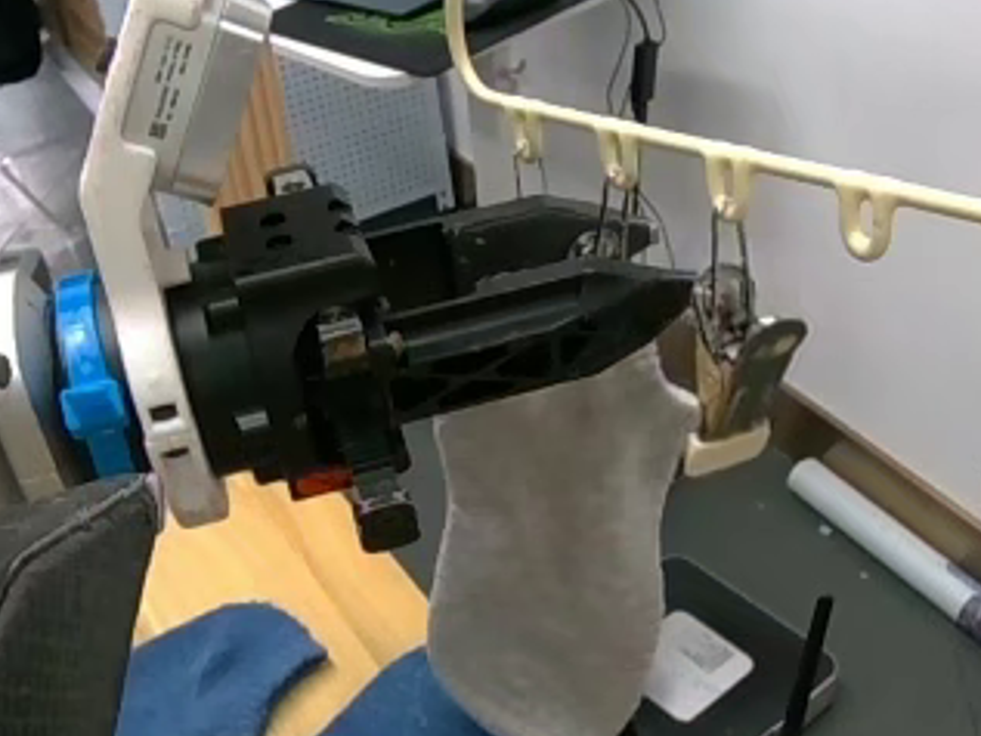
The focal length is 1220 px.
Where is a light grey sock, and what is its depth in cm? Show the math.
Pixel: (549, 573)
Edge pixels: (451, 524), (658, 561)
Span in pixels = √((658 − 451)² + (561 − 524)²) = 210 px
Actual span ≈ 6.6 cm
Depth = focal length × actual span / span in pixels = 1220 × 6.6 / 210 = 38.3 cm
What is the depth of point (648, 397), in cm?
32.8
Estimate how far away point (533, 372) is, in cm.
25.9
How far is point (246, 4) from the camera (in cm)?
23.7
